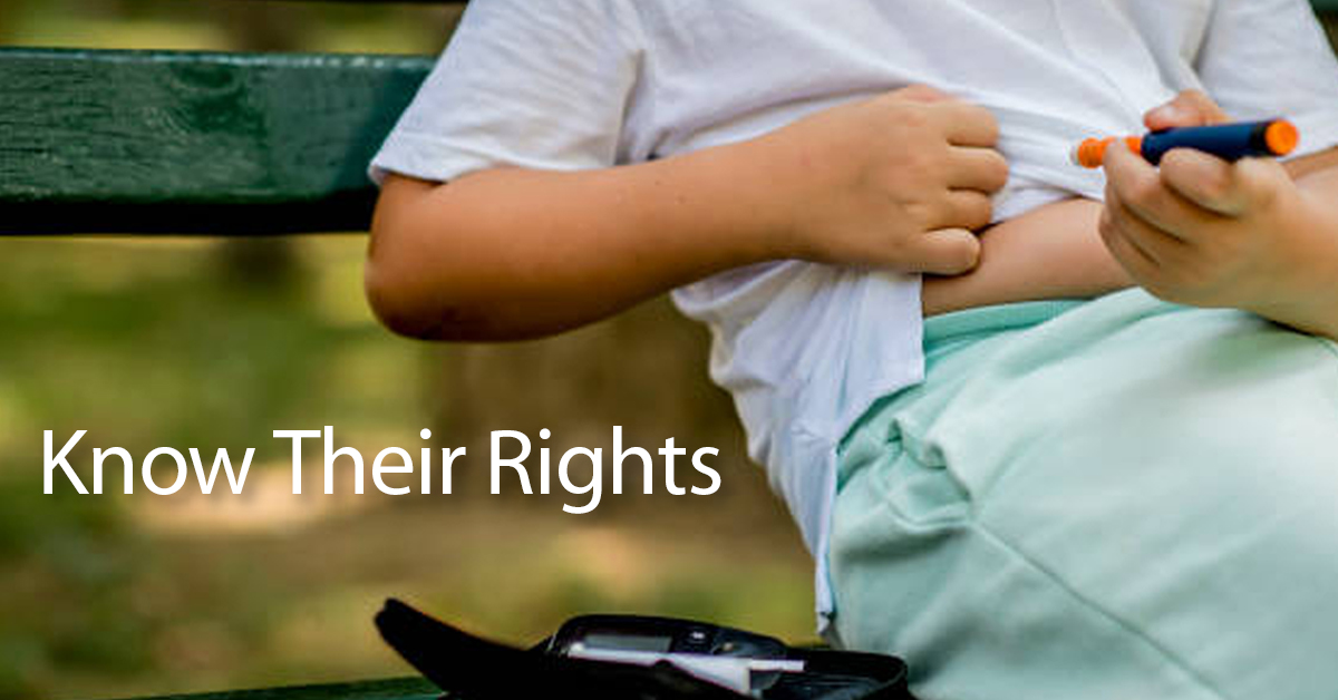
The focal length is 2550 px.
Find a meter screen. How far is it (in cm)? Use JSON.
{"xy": [627, 641], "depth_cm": 114.6}
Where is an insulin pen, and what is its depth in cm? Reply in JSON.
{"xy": [1200, 141], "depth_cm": 101.6}
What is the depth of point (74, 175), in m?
1.382
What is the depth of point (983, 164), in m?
1.247
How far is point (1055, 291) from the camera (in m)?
1.215
